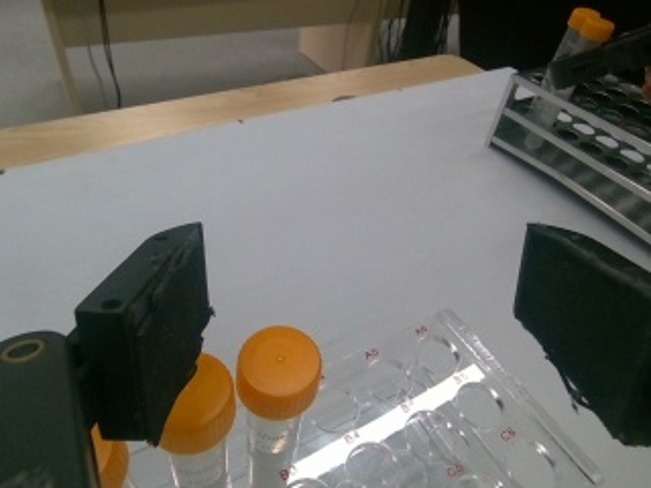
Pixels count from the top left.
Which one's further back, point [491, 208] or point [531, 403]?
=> point [491, 208]
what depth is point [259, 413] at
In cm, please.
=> 10.7
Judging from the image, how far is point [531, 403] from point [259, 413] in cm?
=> 11.0
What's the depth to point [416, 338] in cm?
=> 17.9
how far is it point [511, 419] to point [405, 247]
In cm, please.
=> 17.5
